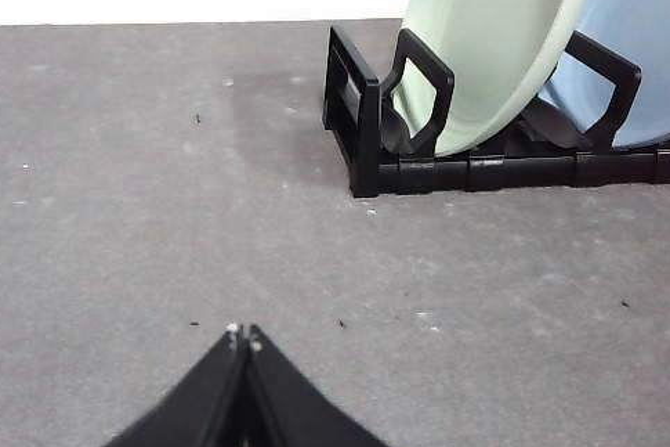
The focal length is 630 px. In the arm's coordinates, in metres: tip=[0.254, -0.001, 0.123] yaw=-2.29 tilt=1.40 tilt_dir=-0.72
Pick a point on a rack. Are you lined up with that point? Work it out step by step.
Rack: at (482, 157)
Going straight down, the gripper lands: below the picture
Offset right in the picture ~ 0.156 m
Offset up in the picture ~ 0.275 m
Picture right, in the arm's axes = (cos(yaw), sin(yaw)) = (cos(-2.29), sin(-2.29)) = (-0.659, -0.752)
Picture up, in the arm's axes = (-sin(yaw), cos(yaw)) = (0.752, -0.659)
Move = offset right * picture right + offset up * picture up = 0.156 * (-0.659, -0.752) + 0.275 * (0.752, -0.659) = (0.104, -0.299) m
New position = tip + move = (0.254, -0.001) + (0.104, -0.299) = (0.358, -0.300) m
Length of the move = sqrt(0.104**2 + (-0.299)**2) = 0.317 m
Lined up (within 0.02 m)? 0.317 >= 0.02, so no
